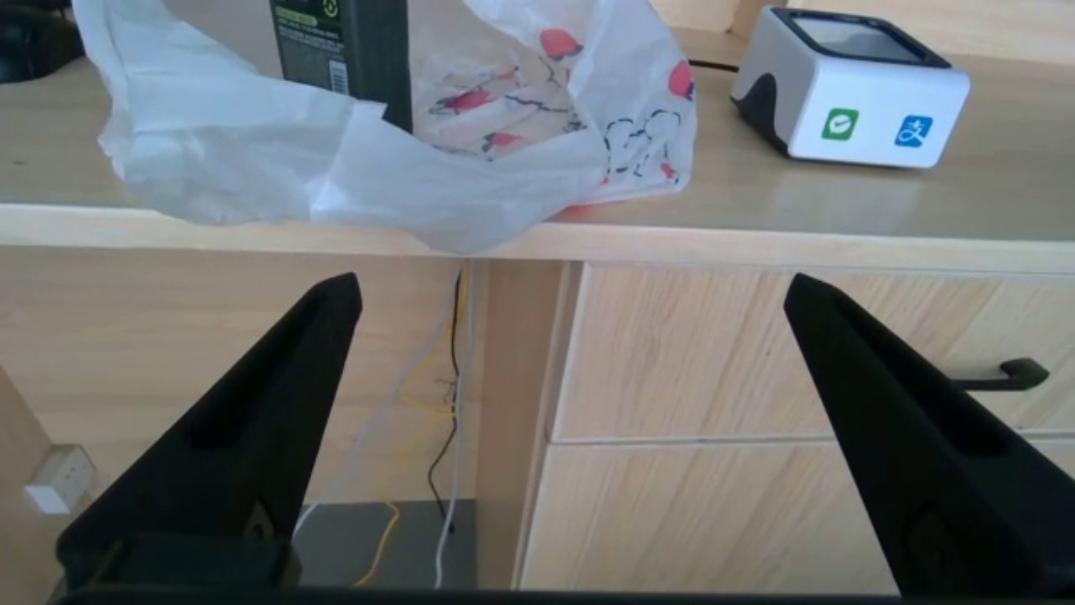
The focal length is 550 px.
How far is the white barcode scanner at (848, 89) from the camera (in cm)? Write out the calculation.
Real size ≈ 13.5 cm
Endpoints: (737, 77), (963, 102)
Apparent size = √((963 - 737)² + (102 - 77)²) = 227 px
Depth = focal length × real size / apparent size = 550 × 13.5 / 227 = 32.7 cm
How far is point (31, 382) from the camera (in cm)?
83.5
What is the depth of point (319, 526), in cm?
103.5
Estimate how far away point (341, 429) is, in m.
0.948
